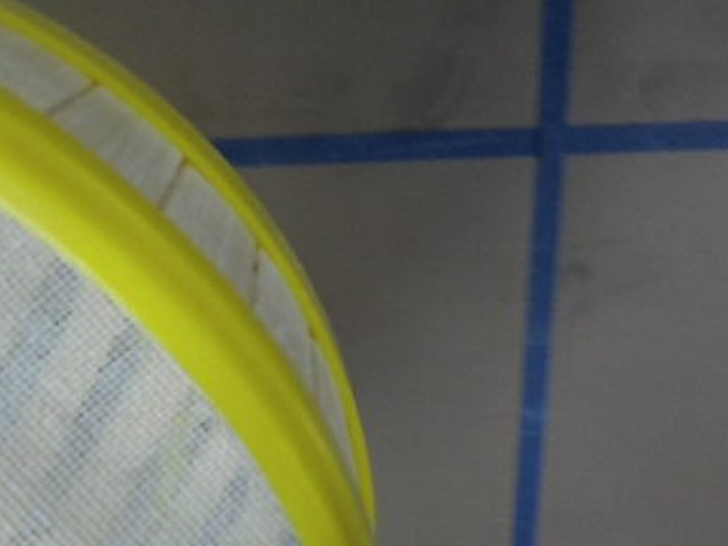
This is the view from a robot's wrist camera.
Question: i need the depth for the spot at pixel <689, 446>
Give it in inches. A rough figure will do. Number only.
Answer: 14

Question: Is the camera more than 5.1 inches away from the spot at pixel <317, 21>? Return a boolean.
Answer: True

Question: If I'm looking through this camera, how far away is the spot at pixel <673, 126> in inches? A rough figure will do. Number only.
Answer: 12

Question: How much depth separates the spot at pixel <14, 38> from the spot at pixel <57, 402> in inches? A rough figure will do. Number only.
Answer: 1

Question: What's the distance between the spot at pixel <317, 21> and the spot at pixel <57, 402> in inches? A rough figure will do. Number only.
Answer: 7

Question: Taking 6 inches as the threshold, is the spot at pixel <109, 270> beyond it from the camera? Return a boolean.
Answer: False

